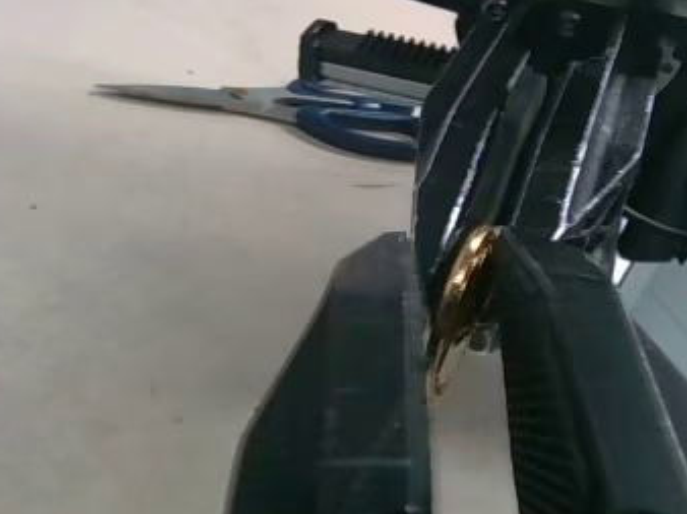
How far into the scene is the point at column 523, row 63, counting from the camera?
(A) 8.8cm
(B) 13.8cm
(B)
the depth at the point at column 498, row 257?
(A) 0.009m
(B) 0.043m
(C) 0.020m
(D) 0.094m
(D)
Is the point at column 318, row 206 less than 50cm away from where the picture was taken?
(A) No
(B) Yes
(B)
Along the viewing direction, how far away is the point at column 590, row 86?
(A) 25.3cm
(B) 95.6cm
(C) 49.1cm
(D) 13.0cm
(D)
